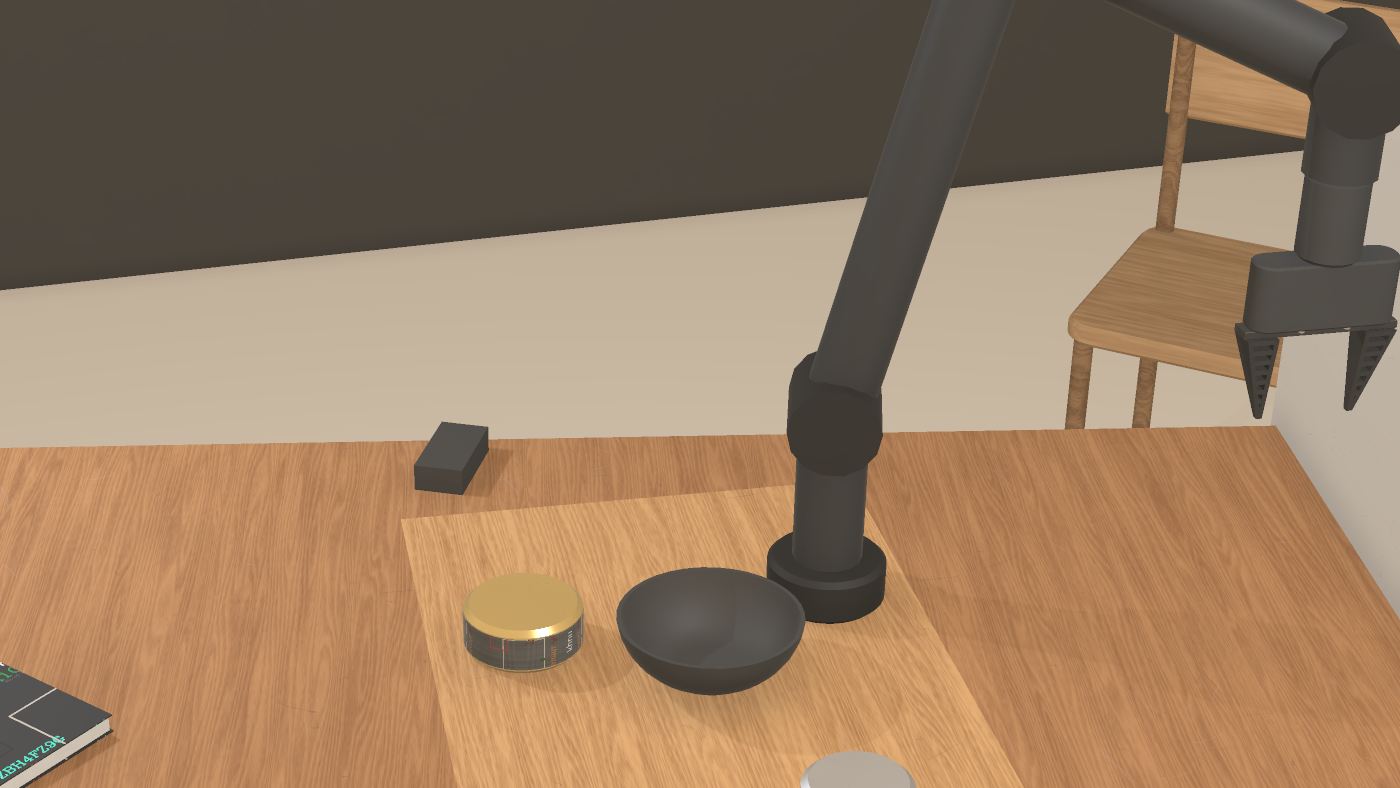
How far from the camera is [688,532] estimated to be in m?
1.82

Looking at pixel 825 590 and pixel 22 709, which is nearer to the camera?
pixel 22 709

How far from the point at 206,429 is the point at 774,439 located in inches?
84.86

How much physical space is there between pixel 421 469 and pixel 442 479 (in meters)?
0.02

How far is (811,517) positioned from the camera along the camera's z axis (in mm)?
1693

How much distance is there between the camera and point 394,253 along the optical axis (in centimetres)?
459.9

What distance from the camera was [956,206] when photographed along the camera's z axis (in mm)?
4880

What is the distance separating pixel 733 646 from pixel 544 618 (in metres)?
0.14

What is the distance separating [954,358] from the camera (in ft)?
13.90

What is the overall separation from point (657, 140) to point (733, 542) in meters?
2.96

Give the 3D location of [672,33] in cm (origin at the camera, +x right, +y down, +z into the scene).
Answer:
(-5.4, -70.4, 461.1)

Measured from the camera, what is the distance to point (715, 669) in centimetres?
157.7

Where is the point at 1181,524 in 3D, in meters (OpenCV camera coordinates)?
(0.378, 0.102, 1.853)

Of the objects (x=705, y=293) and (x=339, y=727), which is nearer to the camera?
(x=339, y=727)

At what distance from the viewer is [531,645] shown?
1632 mm

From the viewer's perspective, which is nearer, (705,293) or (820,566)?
(820,566)

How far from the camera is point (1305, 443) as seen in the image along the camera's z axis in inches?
76.13
